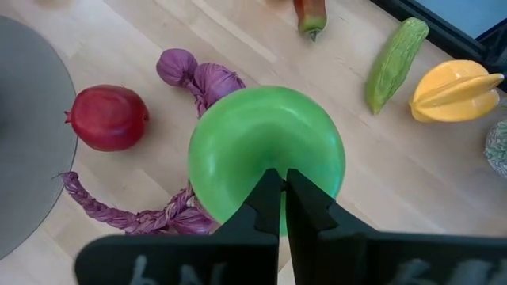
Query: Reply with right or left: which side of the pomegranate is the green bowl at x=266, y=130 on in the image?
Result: Right.
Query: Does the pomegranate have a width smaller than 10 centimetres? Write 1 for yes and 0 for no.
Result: 1
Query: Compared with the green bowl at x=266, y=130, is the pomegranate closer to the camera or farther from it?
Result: Farther.
